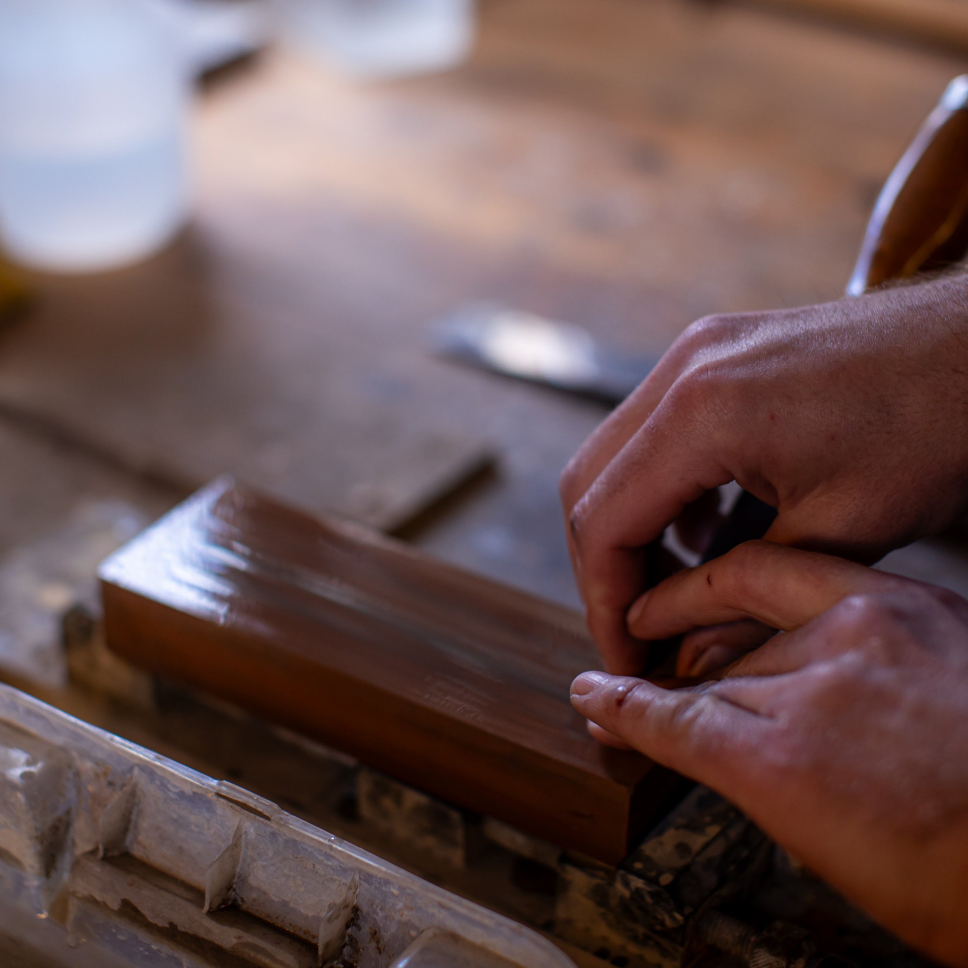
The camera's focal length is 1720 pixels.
So how far away from us is the surface at [638, 320] in this picture?
about 35.8 inches

the brown honing stone at [382, 662] further than 30 inches from cam
no

Can you estimate how far the brown honing stone at [382, 662] is from the surface at [638, 320]?
about 17.1 inches

